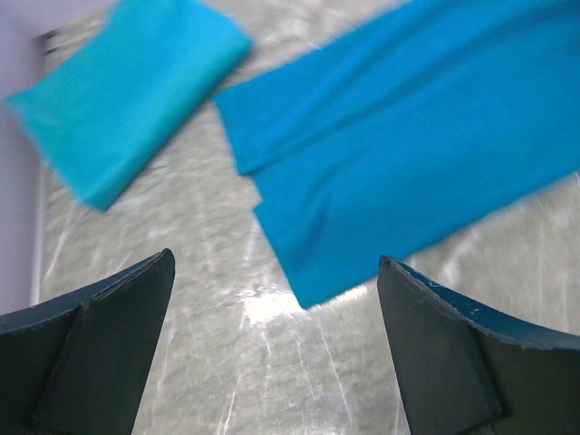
Of pixel <305, 229> and pixel <15, 204>, the one in front from the camera's view is pixel <305, 229>.
Pixel <15, 204> and pixel <256, 153> are 12 inches apart.
From the viewpoint of this photo, pixel <508, 101> is 12 inches away.
Looking at pixel <256, 153> and pixel <464, 282>, the camera sits closer to pixel <464, 282>.
